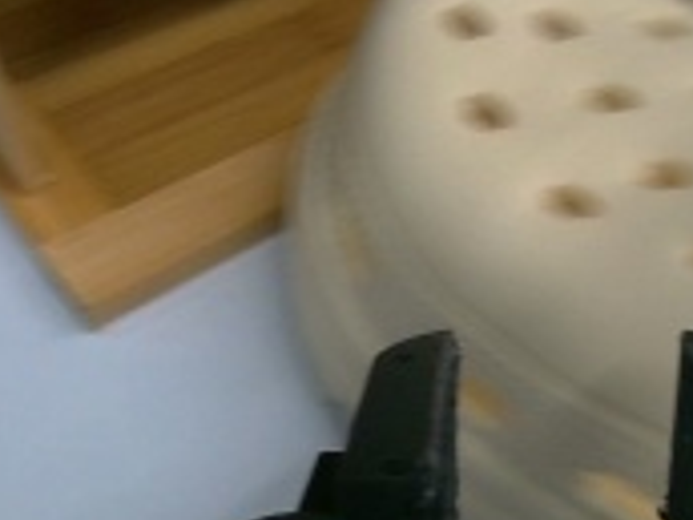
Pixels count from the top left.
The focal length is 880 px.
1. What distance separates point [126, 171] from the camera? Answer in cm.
22.8
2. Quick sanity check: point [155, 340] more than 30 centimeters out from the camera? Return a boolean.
false
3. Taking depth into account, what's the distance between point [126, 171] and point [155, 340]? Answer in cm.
4.7
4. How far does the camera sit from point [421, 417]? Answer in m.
0.083
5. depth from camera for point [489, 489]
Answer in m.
0.156
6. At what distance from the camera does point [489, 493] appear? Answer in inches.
6.2
